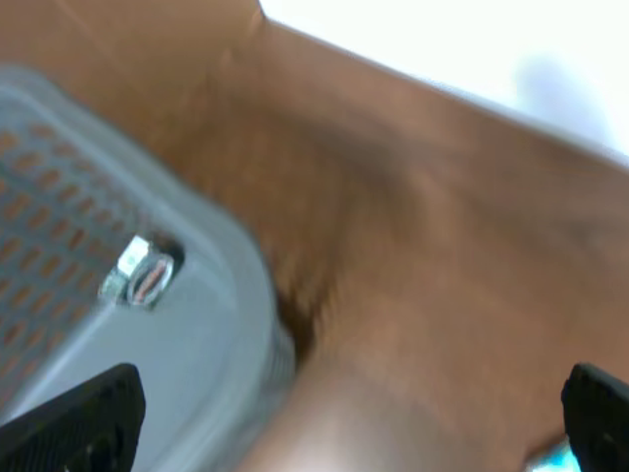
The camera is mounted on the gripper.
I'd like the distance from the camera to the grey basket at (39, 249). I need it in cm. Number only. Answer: 40.3
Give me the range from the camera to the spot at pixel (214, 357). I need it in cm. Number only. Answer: 45.6
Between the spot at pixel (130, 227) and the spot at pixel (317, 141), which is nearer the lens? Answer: spot at pixel (130, 227)
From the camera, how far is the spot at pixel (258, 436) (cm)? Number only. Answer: 45.2
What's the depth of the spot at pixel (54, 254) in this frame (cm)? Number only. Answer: 41.8
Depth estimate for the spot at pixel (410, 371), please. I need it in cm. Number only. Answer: 44.3
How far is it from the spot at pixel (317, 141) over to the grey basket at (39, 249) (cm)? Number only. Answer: 32.1
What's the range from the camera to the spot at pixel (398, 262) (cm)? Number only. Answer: 48.4
